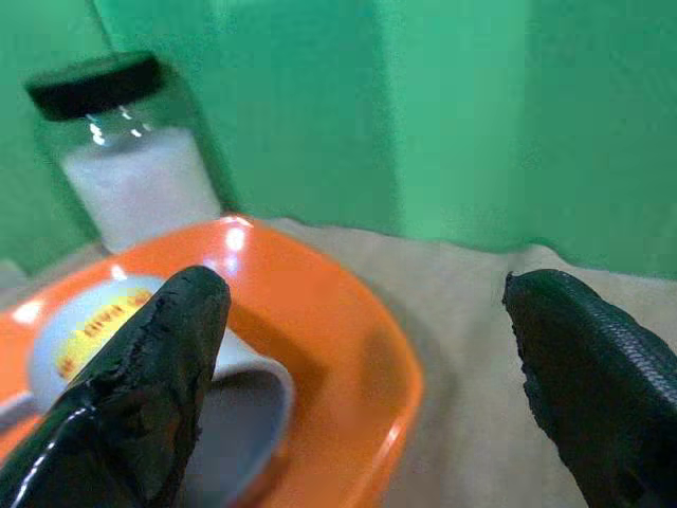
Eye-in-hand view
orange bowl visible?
yes
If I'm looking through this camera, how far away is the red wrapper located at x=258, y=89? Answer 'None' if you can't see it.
None
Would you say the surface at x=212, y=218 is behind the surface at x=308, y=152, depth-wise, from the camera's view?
yes
